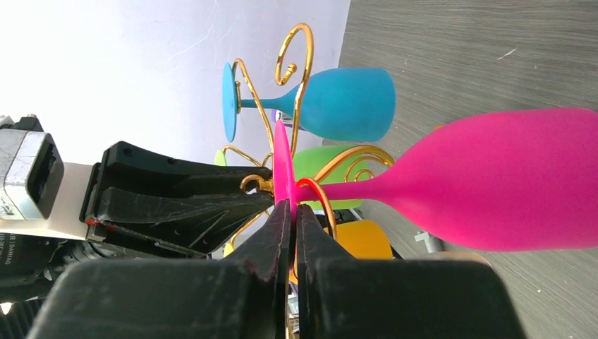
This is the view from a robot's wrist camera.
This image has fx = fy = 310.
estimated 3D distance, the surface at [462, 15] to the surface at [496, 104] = 0.15 meters
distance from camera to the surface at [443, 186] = 0.14 meters
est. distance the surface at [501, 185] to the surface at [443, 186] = 0.02 meters
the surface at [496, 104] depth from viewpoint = 0.40 meters
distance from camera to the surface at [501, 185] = 0.13 meters
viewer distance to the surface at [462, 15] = 0.44 meters
